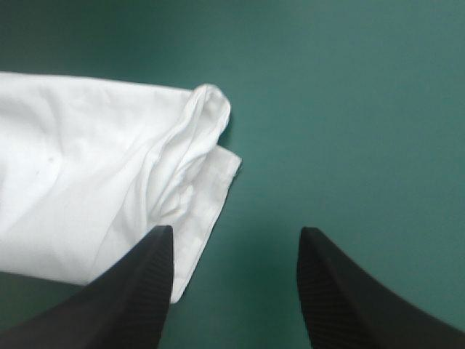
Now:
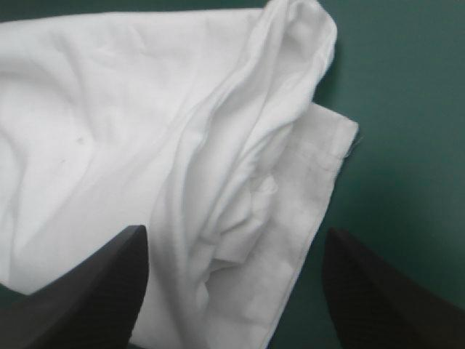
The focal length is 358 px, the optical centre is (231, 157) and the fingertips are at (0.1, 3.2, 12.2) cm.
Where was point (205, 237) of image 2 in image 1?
[152, 217]
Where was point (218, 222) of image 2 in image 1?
[160, 209]
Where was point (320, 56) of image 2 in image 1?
[221, 120]
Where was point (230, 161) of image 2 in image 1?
[170, 173]
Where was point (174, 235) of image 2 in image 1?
[139, 214]
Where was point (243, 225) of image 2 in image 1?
[174, 213]
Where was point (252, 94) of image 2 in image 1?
[185, 137]
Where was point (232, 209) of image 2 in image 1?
[168, 202]
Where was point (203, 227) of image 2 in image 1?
[152, 211]
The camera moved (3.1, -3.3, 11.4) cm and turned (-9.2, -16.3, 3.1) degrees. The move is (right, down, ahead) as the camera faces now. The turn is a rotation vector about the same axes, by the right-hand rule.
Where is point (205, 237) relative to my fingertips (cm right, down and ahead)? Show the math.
Match in image 1: (152, 217)
Lens distortion: small
Without the rotation = (152, 217) rotated by (9.2, 16.3, -3.1) degrees = (257, 159)
Parallax in y = 159 - 237 = -78 px
Pixels from centre = 159 - 157 = 2 px
Depth = (focal length · move down - pixels from centre · move ahead) / parallax = (358 · (-3.3) - 2 · 11.4) / (-78) = (-1181.4 - 22.8) / (-78) = -1204.2 / (-78) = 15.4 cm
Right of the camera = (x - centre x) · depth / focal length = (205 - 231) · 15.4 / 358 = -1.1 cm
Down from the camera = (y - centre y) · depth / focal length = (237 - 157) · 15.4 / 358 = 3.4 cm
From the fingertips = (right, down, depth) - fingertips = (-1.1, 3.4, 15.4) - (0.1, 3.2, 12.2) = (-1.2, 0.2, 3.2) cm
Would closing now pinch that exact spot? no
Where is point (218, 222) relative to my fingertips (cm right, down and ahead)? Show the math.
Match in image 1: (160, 209)
Lens distortion: small
Without the rotation = (160, 209) rotated by (9.2, 16.3, -3.1) degrees = (265, 151)
Parallax in y = 151 - 222 = -71 px
Pixels from centre = 151 - 157 = -6 px
Depth = (focal length · move down - pixels from centre · move ahead) / parallax = (358 · (-3.3) - (-6) · 11.4) / (-71) = (-1181.4 - (-68.4)) / (-71) = -1113 / (-71) = 15.7 cm
Right of the camera = (x - centre x) · depth / focal length = (218 - 231) · 15.7 / 358 = -0.6 cm
Down from the camera = (y - centre y) · depth / focal length = (222 - 157) · 15.7 / 358 = 2.9 cm
From the fingertips = (right, down, depth) - fingertips = (-0.6, 2.9, 15.7) - (0.1, 3.2, 12.2) = (-0.7, -0.3, 3.5) cm
Would closing now pinch that exact spot? no
